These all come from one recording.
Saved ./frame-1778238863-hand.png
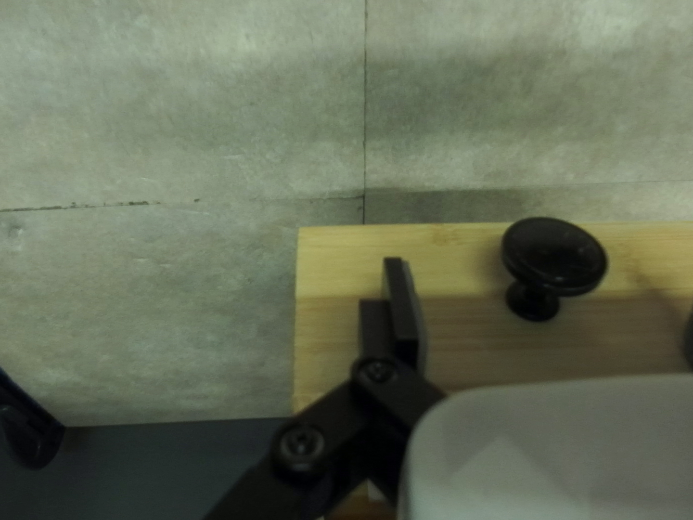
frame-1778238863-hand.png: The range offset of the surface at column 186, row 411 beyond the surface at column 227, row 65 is 278 millimetres.
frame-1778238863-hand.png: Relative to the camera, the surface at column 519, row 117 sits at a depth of 255 millimetres.
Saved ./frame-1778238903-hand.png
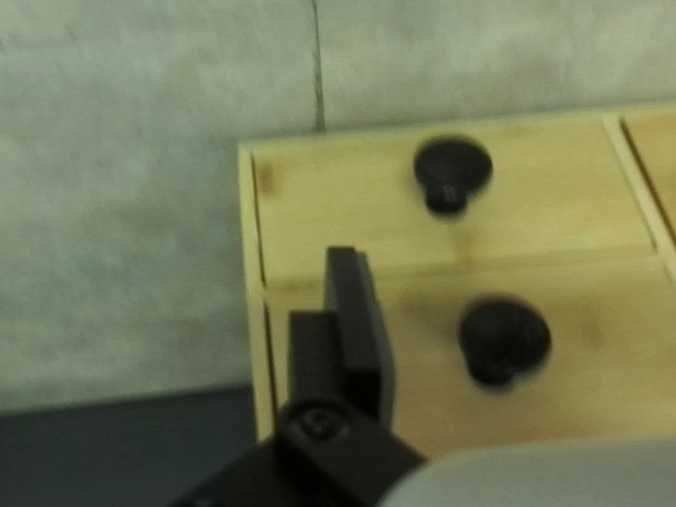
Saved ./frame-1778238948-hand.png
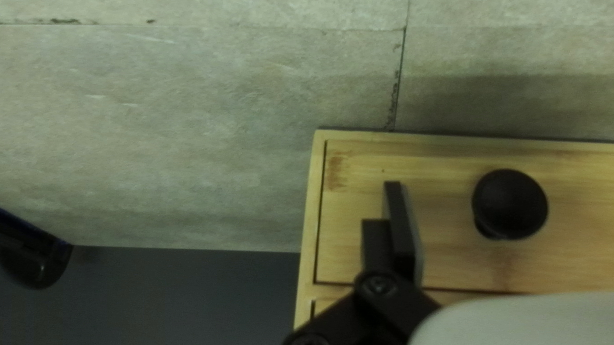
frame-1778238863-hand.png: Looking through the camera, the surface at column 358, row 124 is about 254 millimetres away.
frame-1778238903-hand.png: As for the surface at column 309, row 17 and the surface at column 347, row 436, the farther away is the surface at column 309, row 17.
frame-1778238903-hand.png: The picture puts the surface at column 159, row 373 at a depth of 527 millimetres.
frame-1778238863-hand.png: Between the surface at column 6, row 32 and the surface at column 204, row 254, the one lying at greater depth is the surface at column 204, row 254.
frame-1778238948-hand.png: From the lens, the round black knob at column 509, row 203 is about 189 millimetres away.
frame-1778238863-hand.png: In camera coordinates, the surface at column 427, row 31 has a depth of 220 millimetres.
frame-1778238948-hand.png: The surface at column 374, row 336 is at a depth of 100 millimetres.
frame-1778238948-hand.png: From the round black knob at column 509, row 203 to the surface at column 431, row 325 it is 130 millimetres.
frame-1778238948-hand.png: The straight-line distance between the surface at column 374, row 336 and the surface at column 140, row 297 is 441 millimetres.
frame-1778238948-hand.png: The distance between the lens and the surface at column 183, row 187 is 326 millimetres.
